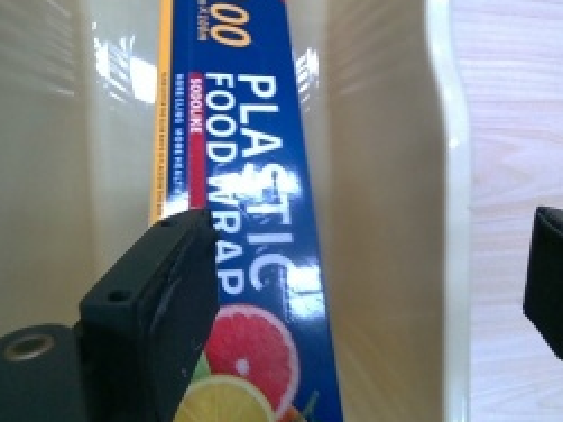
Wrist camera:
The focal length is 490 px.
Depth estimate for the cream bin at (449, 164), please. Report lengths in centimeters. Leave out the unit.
15.2

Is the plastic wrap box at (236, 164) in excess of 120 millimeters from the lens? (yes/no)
Yes

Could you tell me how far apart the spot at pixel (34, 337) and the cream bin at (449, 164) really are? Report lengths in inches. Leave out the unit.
4.9

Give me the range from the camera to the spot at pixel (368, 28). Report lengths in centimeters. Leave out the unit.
22.1

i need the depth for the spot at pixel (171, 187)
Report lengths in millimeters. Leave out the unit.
159

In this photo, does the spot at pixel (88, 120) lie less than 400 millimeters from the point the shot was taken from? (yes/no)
Yes

